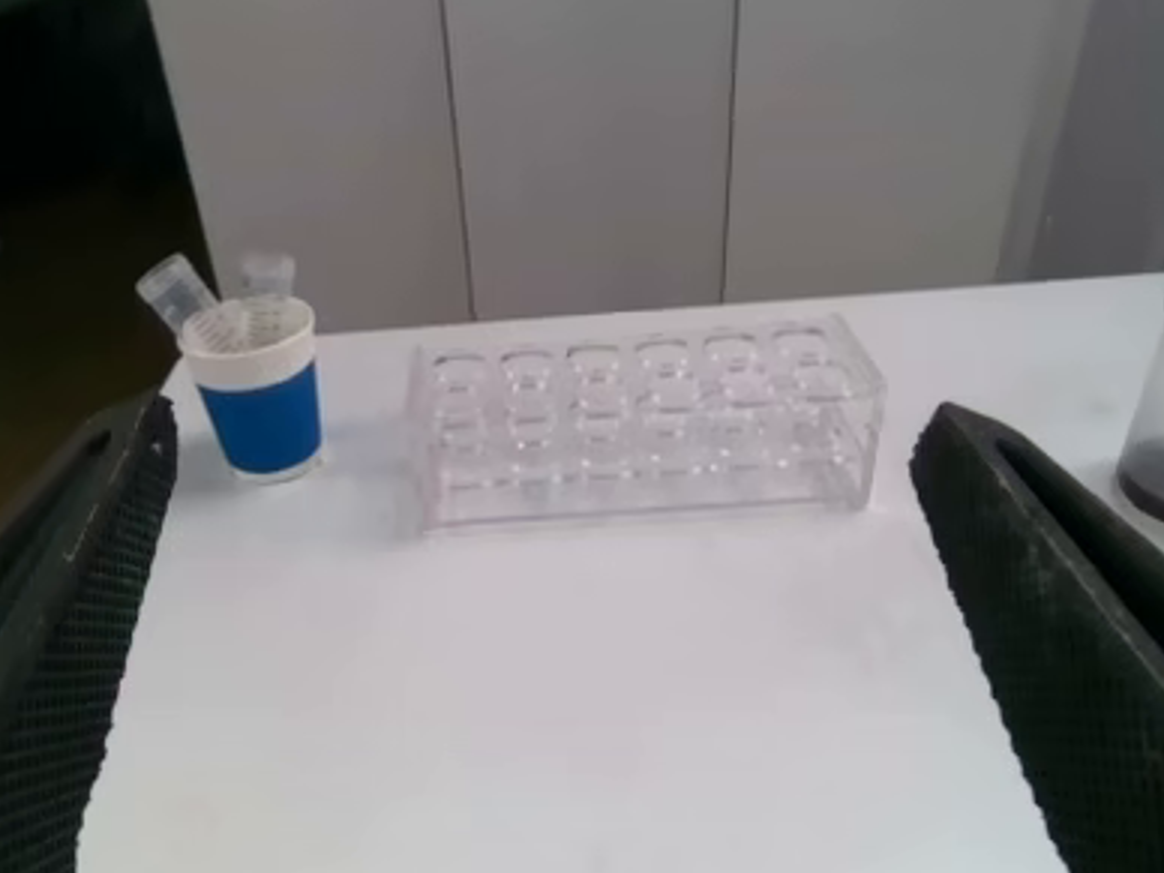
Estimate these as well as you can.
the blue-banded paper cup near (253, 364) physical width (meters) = 0.06
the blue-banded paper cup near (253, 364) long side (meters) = 0.10
